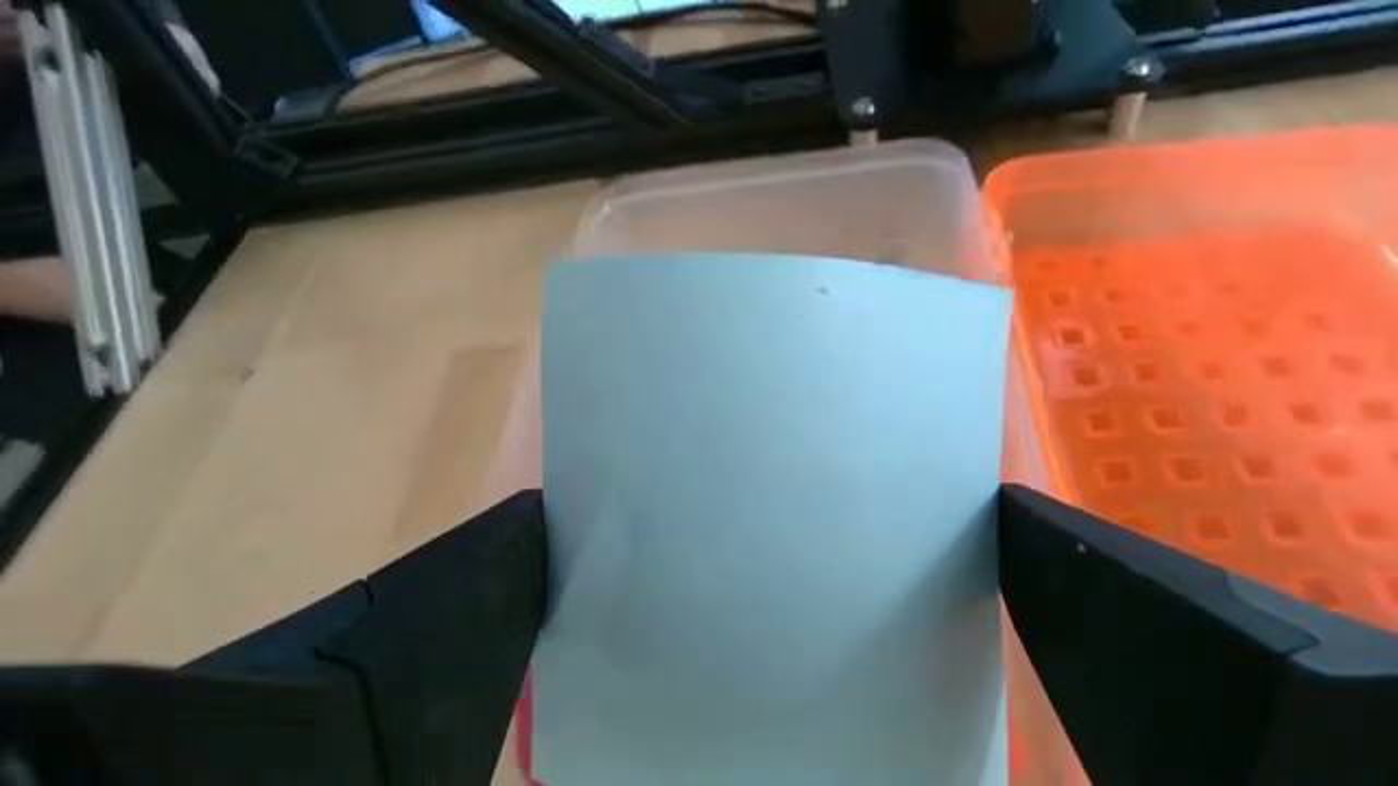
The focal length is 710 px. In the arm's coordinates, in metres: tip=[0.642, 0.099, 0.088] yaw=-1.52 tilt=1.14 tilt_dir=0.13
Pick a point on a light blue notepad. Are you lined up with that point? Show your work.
Light blue notepad: pixel (769, 514)
Where the gripper would land if lowered straight down: (778, 515)
Error right in the image ≈ 0.000 m
Error up in the image ≈ -0.013 m
Image right, in the arm's axes = (cos(yaw), sin(yaw)) = (cos(-1.52), sin(-1.52)) = (0.051, -0.999)
Image up, in the arm's axes = (-sin(yaw), cos(yaw)) = (0.999, 0.051)
Move = error right × image right + error up × image up = 0.000 × (0.051, -0.999) + (-0.013) × (0.999, 0.051) = (-0.013, -0.001) m
New position = tip + move = (0.642, 0.099) + (-0.013, -0.001) = (0.629, 0.098) m
Length of the move = √((-0.013)² + (-0.001)²) = 0.013 m
Lined up (within 0.02 m)? 0.013 < 0.02, so yes
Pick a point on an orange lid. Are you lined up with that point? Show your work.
Orange lid: pixel (1224, 372)
Where the gripper would land if lowered straight down: (778, 515)
Error right in the image ≈ 0.124 m
Error up in the image ≈ 0.081 m
Image right, in the arm's axes = (cos(yaw), sin(yaw)) = (cos(-1.52), sin(-1.52)) = (0.051, -0.999)
Image up, in the arm's axes = (-sin(yaw), cos(yaw)) = (0.999, 0.051)
Move = error right × image right + error up × image up = 0.124 × (0.051, -0.999) + 0.081 × (0.999, 0.051) = (0.087, -0.120) m
New position = tip + move = (0.642, 0.099) + (0.087, -0.120) = (0.729, -0.021) m
Length of the move = √(0.087² + (-0.120)²) = 0.148 m
Lined up (within 0.02 m)? 0.148 ≥ 0.02, so no
